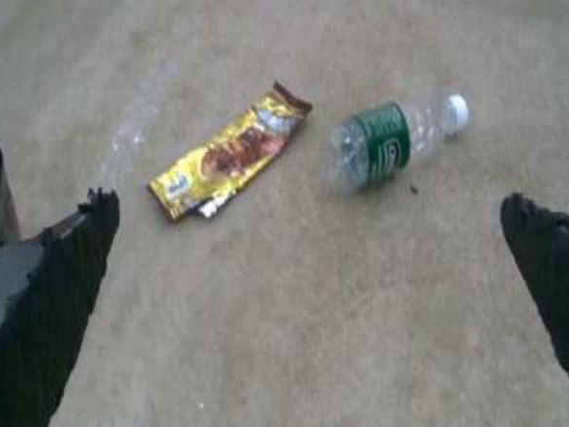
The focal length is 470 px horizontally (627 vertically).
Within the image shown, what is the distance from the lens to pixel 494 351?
421 mm

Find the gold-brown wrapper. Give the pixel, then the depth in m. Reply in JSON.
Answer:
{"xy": [229, 153], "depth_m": 0.578}

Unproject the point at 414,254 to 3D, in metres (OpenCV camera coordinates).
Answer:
(0.133, 0.031, 0.486)

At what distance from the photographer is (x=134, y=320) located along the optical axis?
1.556 feet

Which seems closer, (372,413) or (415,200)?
(372,413)

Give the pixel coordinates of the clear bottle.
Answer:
(390, 138)

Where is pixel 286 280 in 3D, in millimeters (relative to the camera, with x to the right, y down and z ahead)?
(2, 51, 484)

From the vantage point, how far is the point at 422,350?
1.406 ft

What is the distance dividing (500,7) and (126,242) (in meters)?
0.591

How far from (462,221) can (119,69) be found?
0.523m

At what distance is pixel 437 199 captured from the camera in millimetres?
521

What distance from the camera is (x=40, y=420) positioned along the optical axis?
3.30 inches

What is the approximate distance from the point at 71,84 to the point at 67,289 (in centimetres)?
69.7

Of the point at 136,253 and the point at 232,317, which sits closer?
the point at 232,317

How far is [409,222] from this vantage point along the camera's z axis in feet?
1.668

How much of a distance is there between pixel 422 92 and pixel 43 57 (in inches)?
23.60

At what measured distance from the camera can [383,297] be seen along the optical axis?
462 mm

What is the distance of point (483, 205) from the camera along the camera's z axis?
20.07 inches

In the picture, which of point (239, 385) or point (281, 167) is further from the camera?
point (281, 167)
